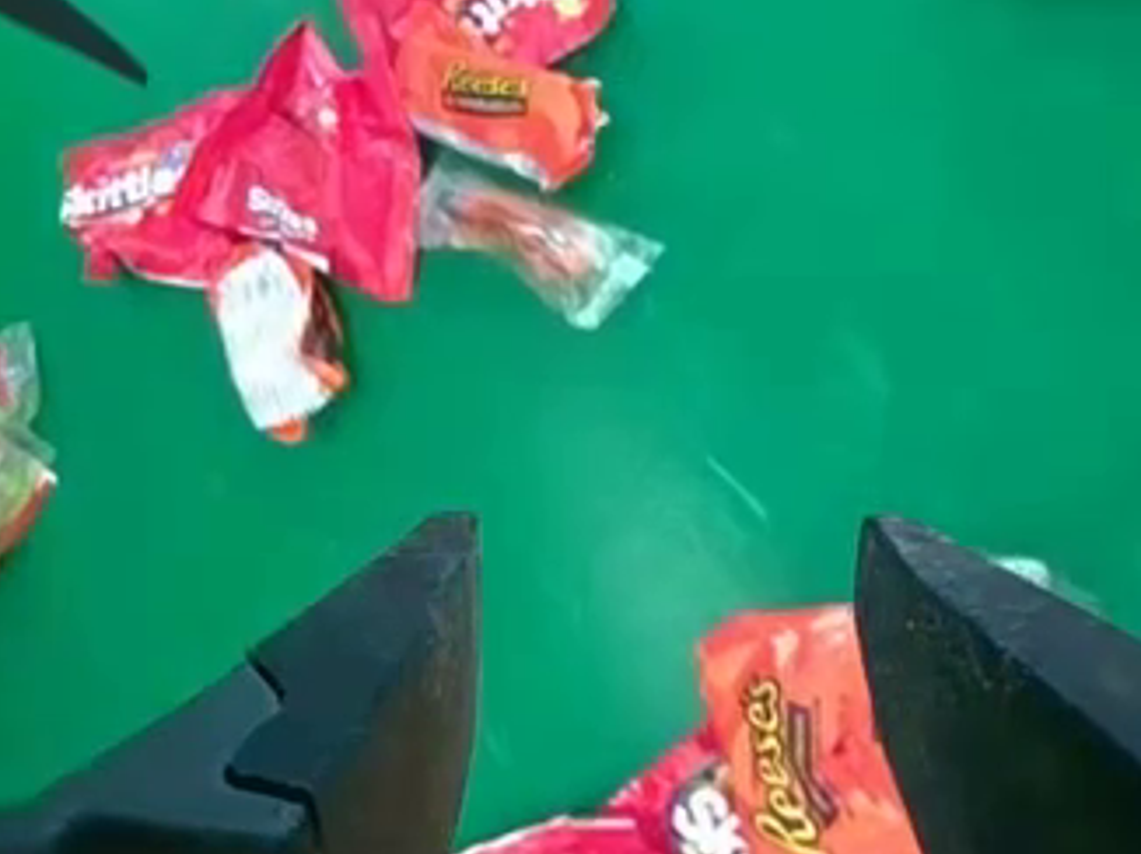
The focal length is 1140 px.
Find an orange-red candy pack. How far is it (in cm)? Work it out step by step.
Pixel: (498, 106)
Edge pixels: (470, 156), (514, 61)
Size in pixels = √((514 - 470)² + (156 - 61)²) = 105 px
Physical size ≈ 3.1 cm
Distance = focal length × physical size / size in pixels = 1140 × 3.1 / 105 = 33.7 cm
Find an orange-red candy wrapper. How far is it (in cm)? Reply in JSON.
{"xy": [778, 656], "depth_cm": 29.4}
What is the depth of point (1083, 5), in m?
0.31
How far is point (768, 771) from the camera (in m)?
0.29
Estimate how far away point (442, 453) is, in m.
0.35
